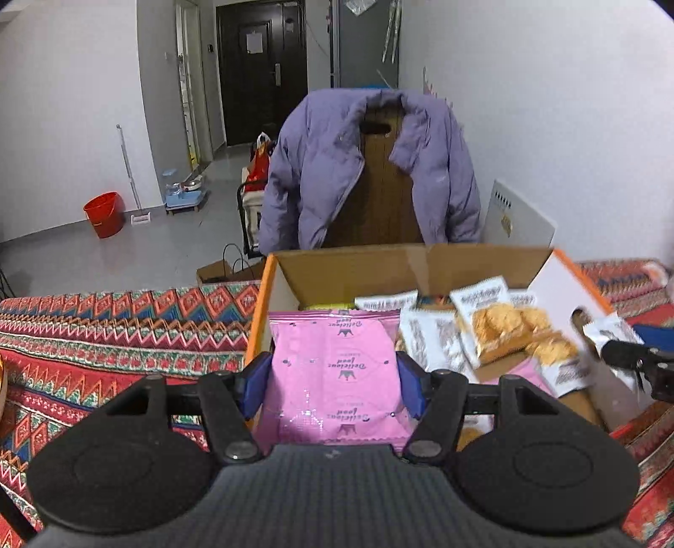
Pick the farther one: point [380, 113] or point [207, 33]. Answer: point [207, 33]
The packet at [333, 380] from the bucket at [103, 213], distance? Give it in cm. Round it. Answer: 266 centimeters
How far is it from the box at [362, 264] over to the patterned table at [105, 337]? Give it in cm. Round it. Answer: 30 centimeters
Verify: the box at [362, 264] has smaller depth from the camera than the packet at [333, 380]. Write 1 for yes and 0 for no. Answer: 0
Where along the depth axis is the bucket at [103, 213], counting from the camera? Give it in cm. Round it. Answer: 197 centimeters
